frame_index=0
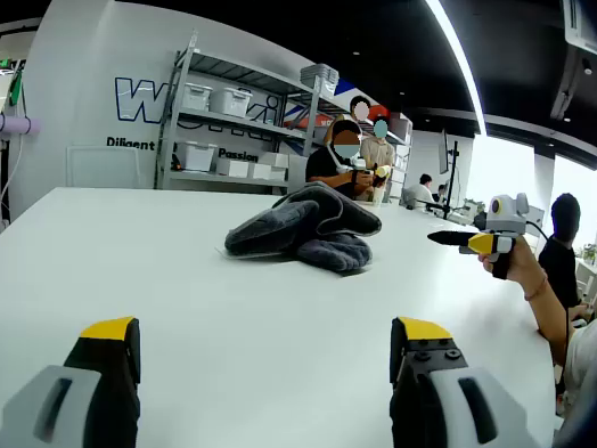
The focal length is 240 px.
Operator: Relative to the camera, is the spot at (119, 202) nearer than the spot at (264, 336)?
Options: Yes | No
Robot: No
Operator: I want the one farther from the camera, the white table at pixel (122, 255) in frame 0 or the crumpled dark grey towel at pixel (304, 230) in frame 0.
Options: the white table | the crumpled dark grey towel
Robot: the crumpled dark grey towel
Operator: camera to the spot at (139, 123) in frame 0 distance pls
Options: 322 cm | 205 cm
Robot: 205 cm
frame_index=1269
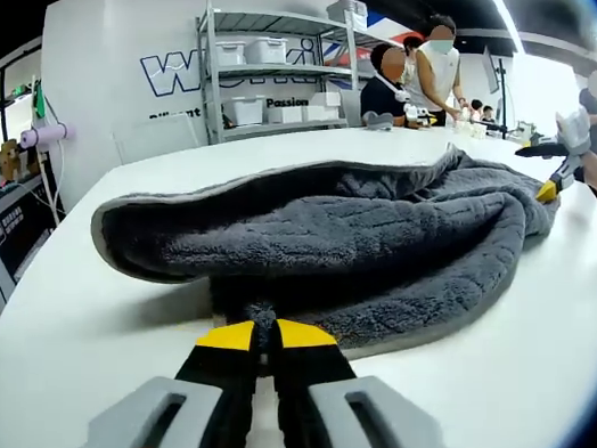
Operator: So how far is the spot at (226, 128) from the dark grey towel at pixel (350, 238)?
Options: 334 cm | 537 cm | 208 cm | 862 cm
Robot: 208 cm
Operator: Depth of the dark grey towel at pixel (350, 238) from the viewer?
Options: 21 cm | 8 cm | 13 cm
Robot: 13 cm
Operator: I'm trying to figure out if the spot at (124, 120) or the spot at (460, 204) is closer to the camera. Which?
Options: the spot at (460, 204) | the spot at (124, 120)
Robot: the spot at (460, 204)
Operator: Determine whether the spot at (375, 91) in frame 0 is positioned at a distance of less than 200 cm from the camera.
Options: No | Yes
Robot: No
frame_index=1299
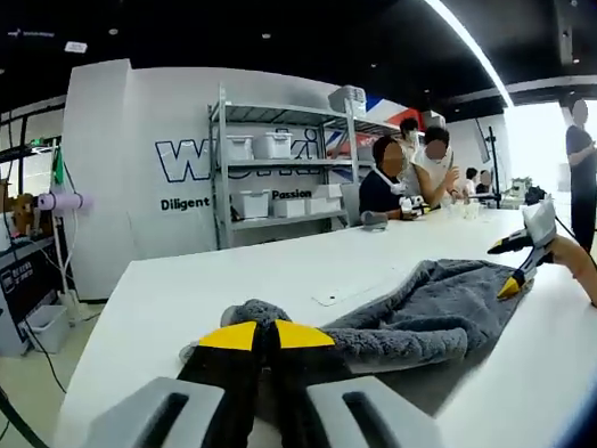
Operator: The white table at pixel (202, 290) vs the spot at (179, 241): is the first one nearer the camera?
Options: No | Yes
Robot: Yes
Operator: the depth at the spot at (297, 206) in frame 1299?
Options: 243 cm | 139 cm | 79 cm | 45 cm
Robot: 243 cm
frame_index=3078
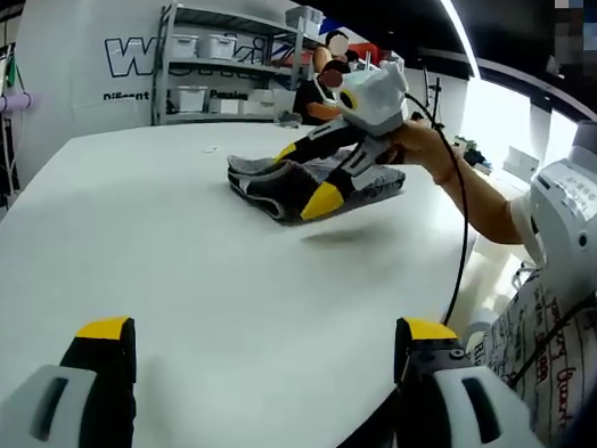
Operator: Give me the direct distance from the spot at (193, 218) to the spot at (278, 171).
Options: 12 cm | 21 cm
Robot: 12 cm
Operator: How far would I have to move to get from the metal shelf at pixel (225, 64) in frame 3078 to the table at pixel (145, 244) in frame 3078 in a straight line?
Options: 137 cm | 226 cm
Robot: 226 cm
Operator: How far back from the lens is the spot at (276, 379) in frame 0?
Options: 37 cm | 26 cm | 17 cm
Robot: 17 cm
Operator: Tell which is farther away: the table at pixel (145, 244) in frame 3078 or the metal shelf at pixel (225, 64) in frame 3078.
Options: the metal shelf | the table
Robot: the metal shelf
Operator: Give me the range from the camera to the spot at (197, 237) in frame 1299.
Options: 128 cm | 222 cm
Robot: 128 cm
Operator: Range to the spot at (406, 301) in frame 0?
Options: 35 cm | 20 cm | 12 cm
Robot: 35 cm
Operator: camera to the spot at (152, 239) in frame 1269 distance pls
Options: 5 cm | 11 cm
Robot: 11 cm
